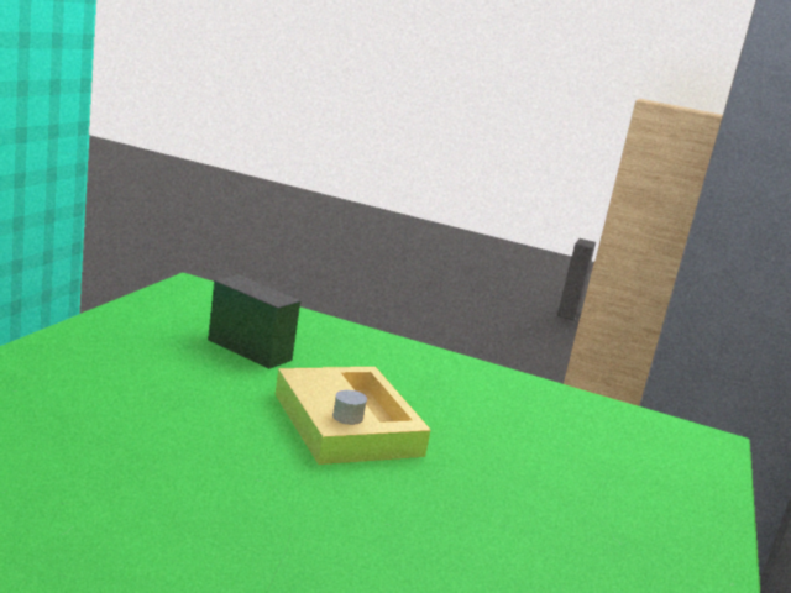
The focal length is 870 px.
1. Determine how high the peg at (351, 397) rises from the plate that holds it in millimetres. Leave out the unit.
20
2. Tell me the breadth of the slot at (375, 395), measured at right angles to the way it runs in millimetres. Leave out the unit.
33
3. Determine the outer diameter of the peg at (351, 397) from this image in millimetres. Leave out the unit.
28
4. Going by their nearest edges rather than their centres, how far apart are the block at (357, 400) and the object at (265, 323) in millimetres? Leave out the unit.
55
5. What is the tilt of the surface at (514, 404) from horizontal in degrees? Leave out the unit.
0
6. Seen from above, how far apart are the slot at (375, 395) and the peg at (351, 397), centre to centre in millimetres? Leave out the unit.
58
